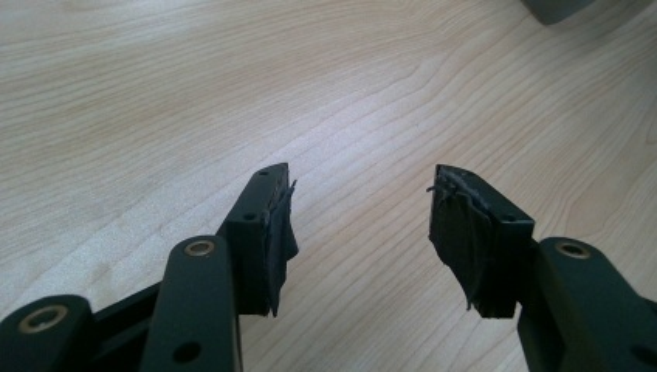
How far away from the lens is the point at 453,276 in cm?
15.9

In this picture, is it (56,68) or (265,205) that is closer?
(265,205)

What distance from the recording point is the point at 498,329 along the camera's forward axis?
0.157 metres

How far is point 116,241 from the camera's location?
4.79 inches

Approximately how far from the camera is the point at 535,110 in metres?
0.216

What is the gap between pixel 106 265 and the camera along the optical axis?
4.65 inches

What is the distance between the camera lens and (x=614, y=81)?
0.256m

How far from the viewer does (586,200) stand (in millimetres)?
204

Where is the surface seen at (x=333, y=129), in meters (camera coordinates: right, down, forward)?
(0.003, -0.028, 0.165)

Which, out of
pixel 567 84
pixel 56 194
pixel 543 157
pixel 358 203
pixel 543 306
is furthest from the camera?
pixel 567 84

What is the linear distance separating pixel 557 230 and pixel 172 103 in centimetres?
21.0

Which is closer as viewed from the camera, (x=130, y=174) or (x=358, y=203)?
(x=130, y=174)

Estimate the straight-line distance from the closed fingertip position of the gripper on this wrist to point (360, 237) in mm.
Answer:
41

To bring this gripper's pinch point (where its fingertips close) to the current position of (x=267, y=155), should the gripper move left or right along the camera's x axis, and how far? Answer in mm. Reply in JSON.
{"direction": "left", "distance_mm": 37}

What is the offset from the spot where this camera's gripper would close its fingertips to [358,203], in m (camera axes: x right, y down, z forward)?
(0.004, 0.001, 0.043)

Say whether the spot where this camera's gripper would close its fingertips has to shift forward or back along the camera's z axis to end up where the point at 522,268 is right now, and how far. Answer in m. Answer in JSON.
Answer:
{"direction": "back", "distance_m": 0.042}

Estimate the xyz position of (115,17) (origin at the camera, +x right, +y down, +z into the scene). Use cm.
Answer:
(-9.6, -7.5, 14.9)

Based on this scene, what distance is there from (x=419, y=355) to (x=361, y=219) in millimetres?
62

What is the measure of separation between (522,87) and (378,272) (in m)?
0.164

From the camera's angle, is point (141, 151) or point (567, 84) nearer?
point (141, 151)

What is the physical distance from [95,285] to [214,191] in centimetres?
5.2

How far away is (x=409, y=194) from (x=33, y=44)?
173 mm

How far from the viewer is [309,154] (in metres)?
0.157

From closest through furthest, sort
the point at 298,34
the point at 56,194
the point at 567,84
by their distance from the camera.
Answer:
1. the point at 56,194
2. the point at 298,34
3. the point at 567,84

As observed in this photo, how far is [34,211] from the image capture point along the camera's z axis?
0.117 m

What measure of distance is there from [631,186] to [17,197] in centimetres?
32.6

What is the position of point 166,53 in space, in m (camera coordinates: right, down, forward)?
(-0.073, -0.060, 0.151)
